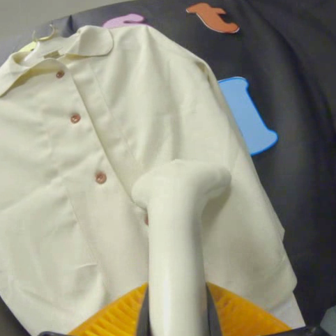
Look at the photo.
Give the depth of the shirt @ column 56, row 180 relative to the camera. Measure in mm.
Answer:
262 mm.
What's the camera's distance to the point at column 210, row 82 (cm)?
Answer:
33.2 cm.
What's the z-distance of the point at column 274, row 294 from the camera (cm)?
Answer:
22.6 cm.
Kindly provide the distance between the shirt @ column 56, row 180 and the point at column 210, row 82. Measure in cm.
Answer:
27.5 cm.
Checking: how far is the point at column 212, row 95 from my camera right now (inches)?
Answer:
12.3 in.
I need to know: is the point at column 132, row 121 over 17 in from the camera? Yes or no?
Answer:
No.
